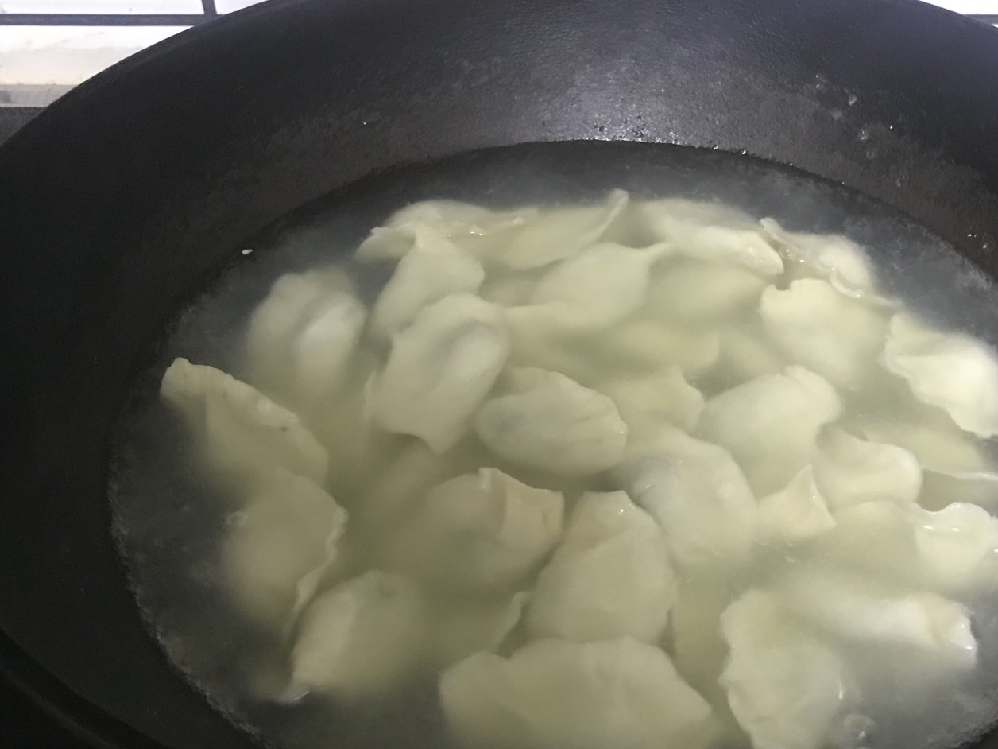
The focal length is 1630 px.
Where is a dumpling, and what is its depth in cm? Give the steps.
Pixel: (582, 712)
Edges: (439, 692), (716, 727)
Span in the image = sqrt((716 - 439)**2 + (727 - 692)**2) = 279 px
Real span ~ 7.3 cm
Depth = focal length * real span / span in the image = 1630 * 7.3 / 279 = 42.6 cm
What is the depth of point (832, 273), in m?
0.552
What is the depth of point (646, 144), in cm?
60.1
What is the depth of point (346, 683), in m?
0.433
